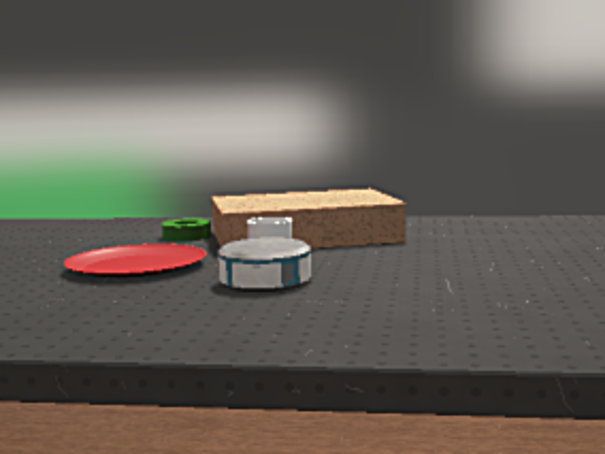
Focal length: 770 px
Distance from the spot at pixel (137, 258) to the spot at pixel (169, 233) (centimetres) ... 12
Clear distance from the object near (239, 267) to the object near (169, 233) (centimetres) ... 20
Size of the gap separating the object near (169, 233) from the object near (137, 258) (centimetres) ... 7
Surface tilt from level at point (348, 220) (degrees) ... 90
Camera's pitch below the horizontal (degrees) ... 10
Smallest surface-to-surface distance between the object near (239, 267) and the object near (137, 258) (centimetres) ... 5
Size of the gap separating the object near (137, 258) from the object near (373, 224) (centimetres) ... 3
